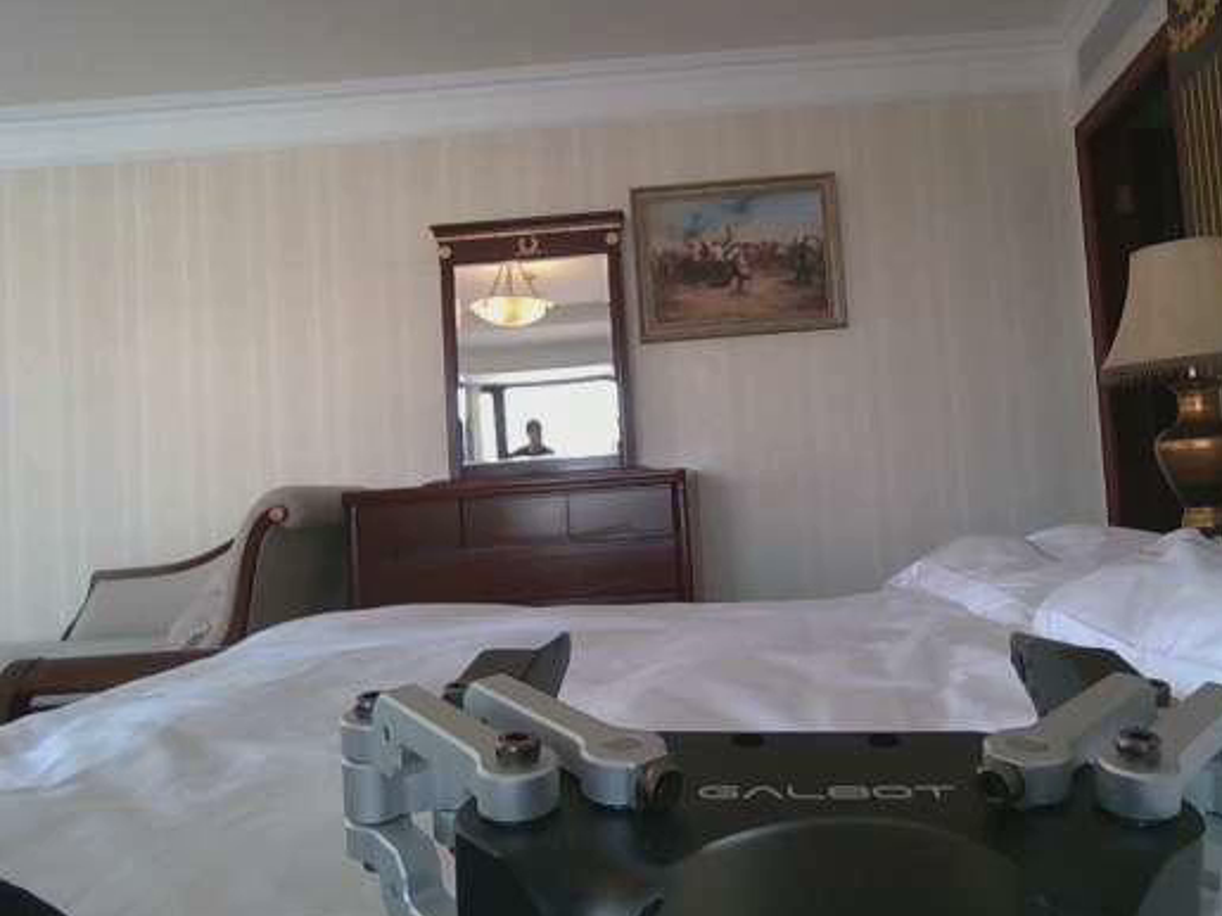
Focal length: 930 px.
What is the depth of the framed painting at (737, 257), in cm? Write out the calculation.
Real span ≈ 77.4 cm
Opposite edges: (638, 265), (839, 250)
Span in the image = √((839 - 638)² + (265 - 250)²) = 202 px
Distance = focal length × real span / span in the image = 930 × 77.4 / 202 = 356.3 cm
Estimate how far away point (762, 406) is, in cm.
355.2
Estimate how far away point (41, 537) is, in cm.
355.6
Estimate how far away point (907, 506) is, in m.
3.52
